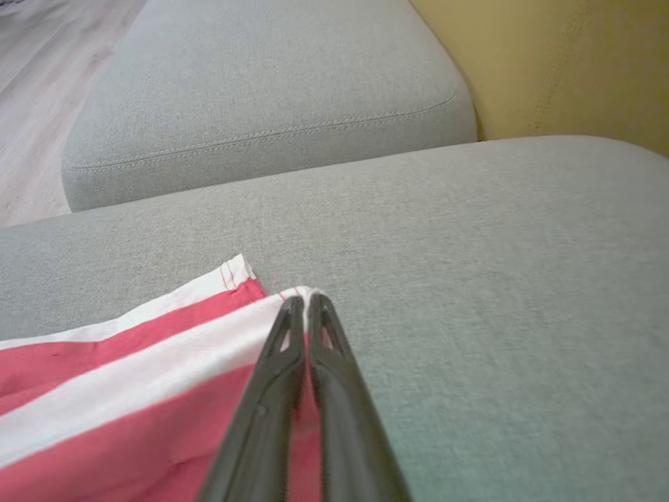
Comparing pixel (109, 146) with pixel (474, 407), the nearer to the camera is pixel (474, 407).
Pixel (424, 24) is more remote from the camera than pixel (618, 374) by 37.4 cm.
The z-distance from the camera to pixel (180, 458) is 11.7 cm.
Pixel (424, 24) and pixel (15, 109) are 163.5 cm apart.
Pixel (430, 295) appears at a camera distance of 20.6 cm.
